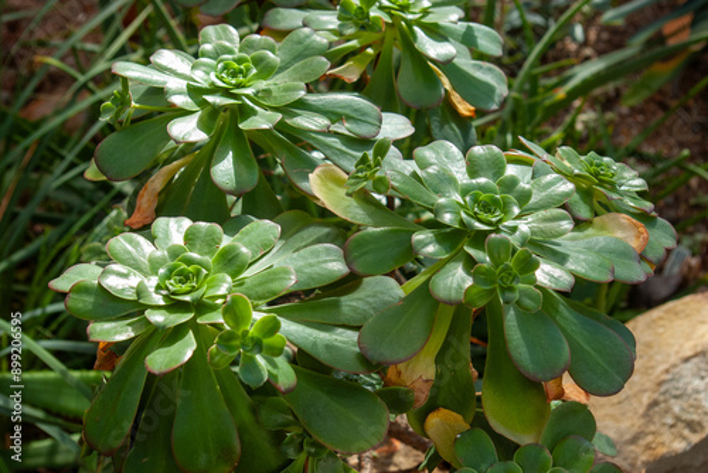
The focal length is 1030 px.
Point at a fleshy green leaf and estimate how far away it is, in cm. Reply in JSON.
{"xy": [510, 388], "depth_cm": 59.2}
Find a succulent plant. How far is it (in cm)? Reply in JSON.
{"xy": [237, 115], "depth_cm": 65.2}
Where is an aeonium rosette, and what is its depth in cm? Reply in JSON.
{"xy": [493, 269], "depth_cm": 56.3}
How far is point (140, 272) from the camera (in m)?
0.586
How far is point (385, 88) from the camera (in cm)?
72.4
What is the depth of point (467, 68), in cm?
71.8
